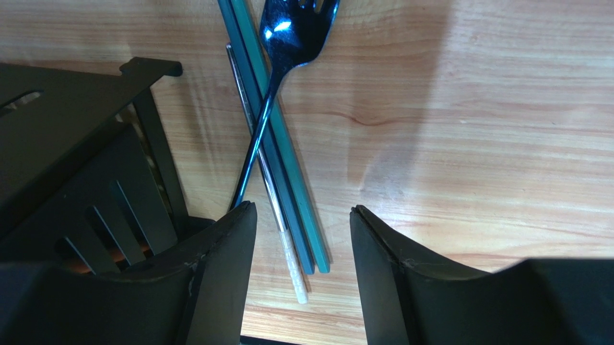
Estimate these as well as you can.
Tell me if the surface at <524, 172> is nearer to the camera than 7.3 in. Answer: Yes.
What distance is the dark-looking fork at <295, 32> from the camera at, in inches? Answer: 4.3 in or so.
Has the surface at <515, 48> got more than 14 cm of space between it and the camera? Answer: No.
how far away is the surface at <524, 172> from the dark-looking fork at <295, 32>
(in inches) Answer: I get 4.5 in.
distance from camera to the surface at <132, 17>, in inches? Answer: Roughly 4.7 in from the viewpoint.
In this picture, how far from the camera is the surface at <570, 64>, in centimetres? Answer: Maybe 10.4 cm.
